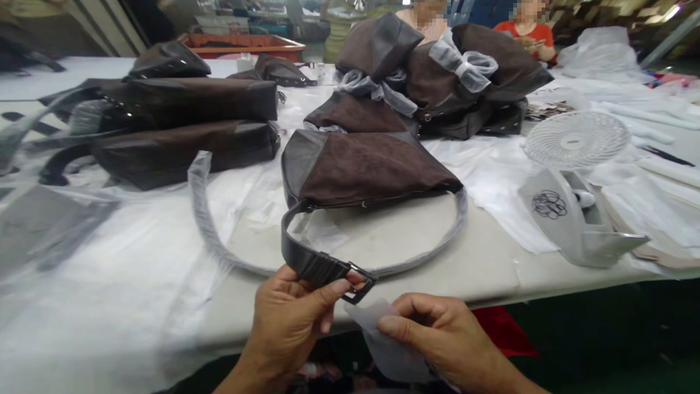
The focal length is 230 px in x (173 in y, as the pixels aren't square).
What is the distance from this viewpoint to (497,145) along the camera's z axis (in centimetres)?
65.4

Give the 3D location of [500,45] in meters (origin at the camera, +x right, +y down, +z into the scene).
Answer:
(0.369, -0.488, 0.494)

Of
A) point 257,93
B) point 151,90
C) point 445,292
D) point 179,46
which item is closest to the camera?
point 445,292

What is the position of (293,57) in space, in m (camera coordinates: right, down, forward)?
(-0.484, -1.565, 1.795)

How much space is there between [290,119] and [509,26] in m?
1.784

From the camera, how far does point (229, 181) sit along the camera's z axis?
0.500m

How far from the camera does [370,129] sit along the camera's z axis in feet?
1.881

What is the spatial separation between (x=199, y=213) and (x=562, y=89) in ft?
3.944

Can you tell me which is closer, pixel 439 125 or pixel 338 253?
pixel 338 253

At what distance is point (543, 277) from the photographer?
0.382 metres

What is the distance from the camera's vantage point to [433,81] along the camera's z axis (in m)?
0.541

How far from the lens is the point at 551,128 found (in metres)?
0.468

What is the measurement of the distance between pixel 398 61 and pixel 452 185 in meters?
0.437

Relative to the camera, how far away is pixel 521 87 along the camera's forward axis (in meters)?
0.508

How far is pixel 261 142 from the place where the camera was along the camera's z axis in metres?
0.505

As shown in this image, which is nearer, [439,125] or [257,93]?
[257,93]

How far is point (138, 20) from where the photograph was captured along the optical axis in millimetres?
1906

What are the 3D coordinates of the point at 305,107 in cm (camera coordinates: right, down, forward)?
(-16.0, -42.1, 78.4)

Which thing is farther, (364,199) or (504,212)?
(504,212)

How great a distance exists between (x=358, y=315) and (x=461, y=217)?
27.6 cm

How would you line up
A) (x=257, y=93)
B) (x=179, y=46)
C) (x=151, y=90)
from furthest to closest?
1. (x=179, y=46)
2. (x=257, y=93)
3. (x=151, y=90)

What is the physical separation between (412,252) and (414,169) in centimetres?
18.9

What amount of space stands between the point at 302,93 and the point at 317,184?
0.798 meters
